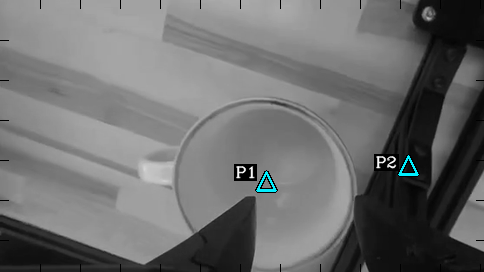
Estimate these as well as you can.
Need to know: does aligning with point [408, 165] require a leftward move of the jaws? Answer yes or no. No.
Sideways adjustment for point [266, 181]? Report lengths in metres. 0.021 m to the left.
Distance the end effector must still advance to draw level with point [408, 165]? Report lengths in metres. About 0.084 m.
